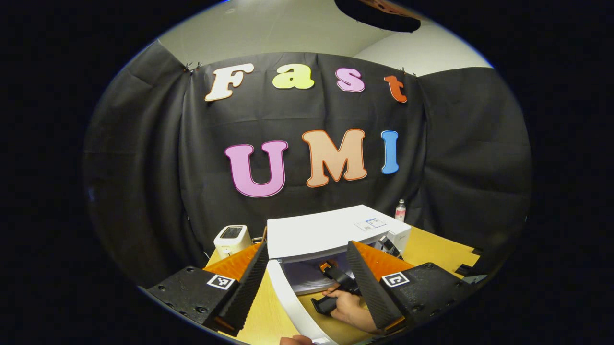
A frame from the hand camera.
Quick one: depth of the spot at column 311, row 189? Answer in a sentence. Seen from the camera, the spot at column 311, row 189 lies at a depth of 75.5 centimetres.
Tell me the distance from the viewpoint to the pink label near column 401, row 211. Answer in a sentence. The distance between the camera and the pink label near column 401, row 211 comes out to 71.8 centimetres.
Which sits further from the lens, the spot at column 221, row 219 or the small white toaster near column 233, row 239? Answer in a sentence. Ranking the small white toaster near column 233, row 239 and the spot at column 221, row 219 by depth, the farther comes out as the spot at column 221, row 219.
checking depth order, the spot at column 406, row 129 or the spot at column 248, row 181 nearer the camera? Answer in a sentence. Depth-wise, of the spot at column 406, row 129 and the spot at column 248, row 181, the nearer is the spot at column 248, row 181.
Along the viewing direction, how far away is the spot at column 184, row 203? Answer in a sentence. Along the camera's viewing axis, the spot at column 184, row 203 is 62.1 centimetres out.
